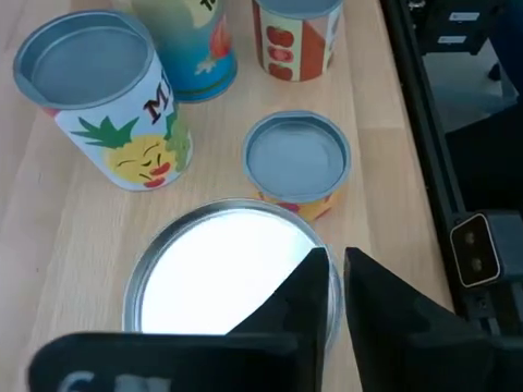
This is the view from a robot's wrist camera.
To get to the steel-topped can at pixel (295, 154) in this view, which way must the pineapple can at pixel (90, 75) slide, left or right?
Right.
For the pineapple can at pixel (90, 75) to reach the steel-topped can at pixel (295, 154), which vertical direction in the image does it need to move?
Down.
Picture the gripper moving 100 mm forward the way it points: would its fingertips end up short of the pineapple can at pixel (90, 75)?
No.
